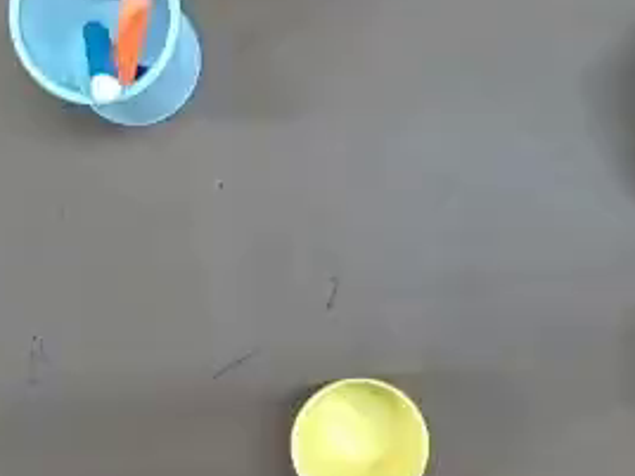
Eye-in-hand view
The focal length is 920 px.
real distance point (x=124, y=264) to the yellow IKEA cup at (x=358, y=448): 18.9 cm
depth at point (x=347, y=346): 58.1 cm
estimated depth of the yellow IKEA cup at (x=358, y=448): 55.1 cm
